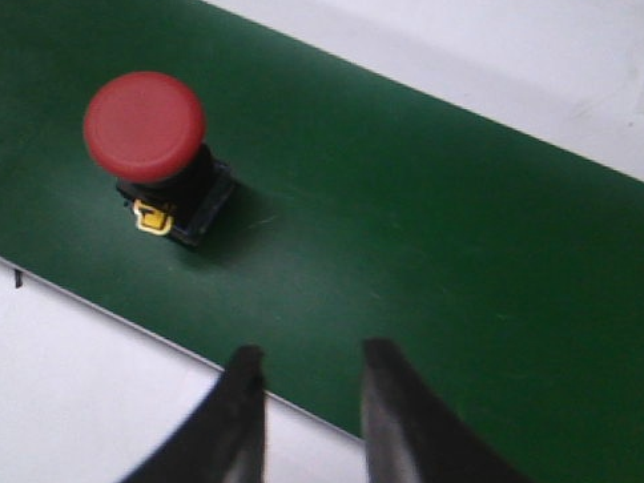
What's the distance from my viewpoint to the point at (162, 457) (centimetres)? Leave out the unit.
7.9

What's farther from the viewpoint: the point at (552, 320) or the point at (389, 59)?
point at (389, 59)

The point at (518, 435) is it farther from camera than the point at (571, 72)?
Nope.

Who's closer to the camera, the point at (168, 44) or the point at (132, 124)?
point at (132, 124)

